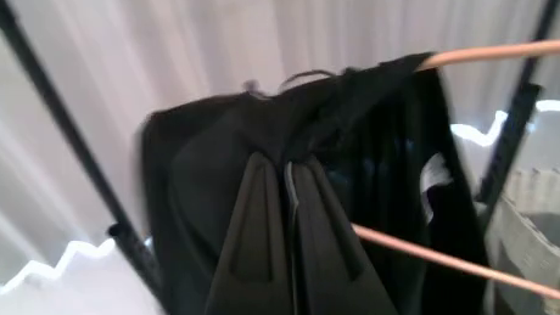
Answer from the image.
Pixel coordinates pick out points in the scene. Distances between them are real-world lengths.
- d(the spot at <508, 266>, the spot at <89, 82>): 45.8 in
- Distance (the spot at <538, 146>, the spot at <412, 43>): 29.4 in
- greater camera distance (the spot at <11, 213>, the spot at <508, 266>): the spot at <11, 213>
